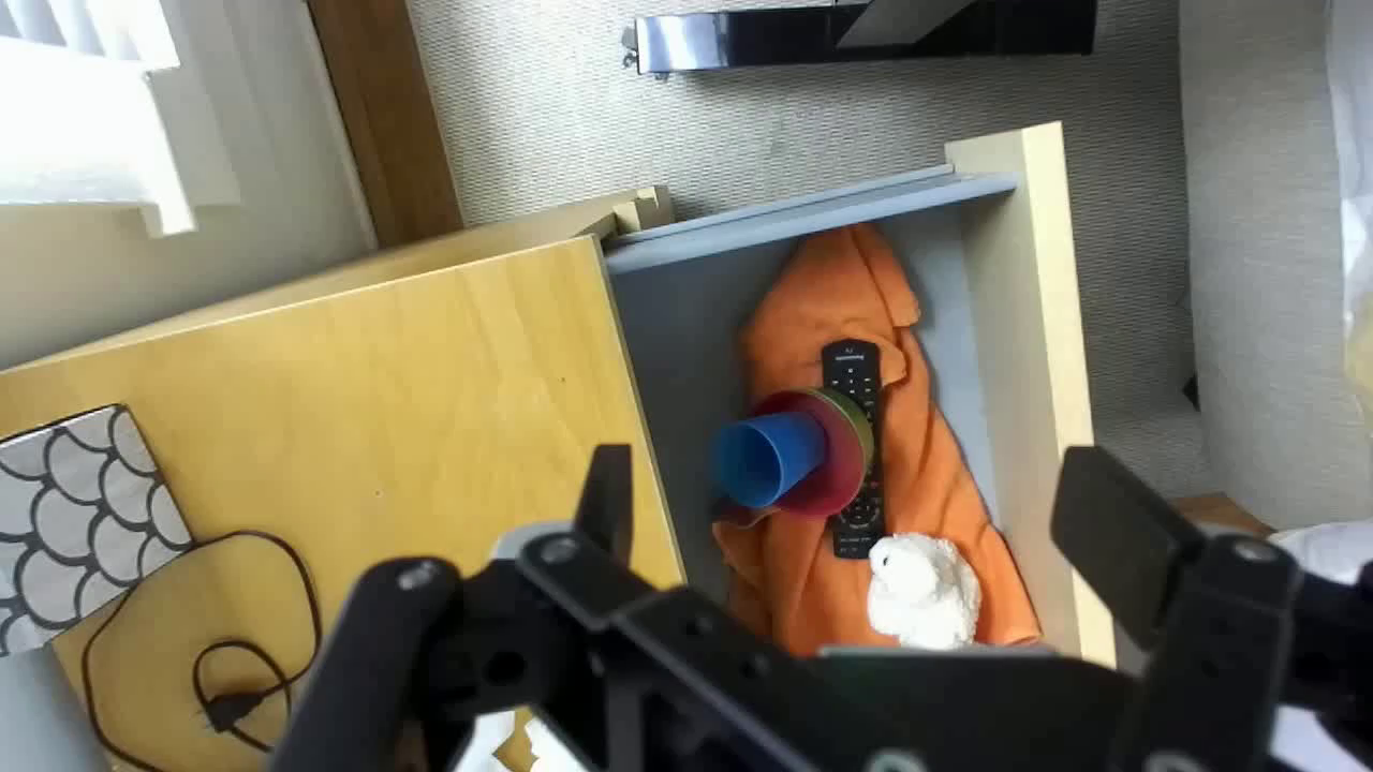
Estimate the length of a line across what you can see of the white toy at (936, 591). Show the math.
True size ≈ 10.2 cm
Endpoints: (868, 588), (981, 594)
Size in the image = √((981 - 868)² + (594 - 588)²) = 113 px
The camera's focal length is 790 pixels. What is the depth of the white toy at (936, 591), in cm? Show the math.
Depth = focal length × true size / size in the image = 790 × 10.2 / 113 = 71.3 cm
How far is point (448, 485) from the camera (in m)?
0.552
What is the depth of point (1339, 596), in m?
0.112
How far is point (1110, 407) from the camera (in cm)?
129.2
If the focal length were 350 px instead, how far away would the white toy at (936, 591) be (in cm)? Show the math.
Depth = focal length × true size / size in the image = 350 × 10.2 / 113 = 31.6 cm
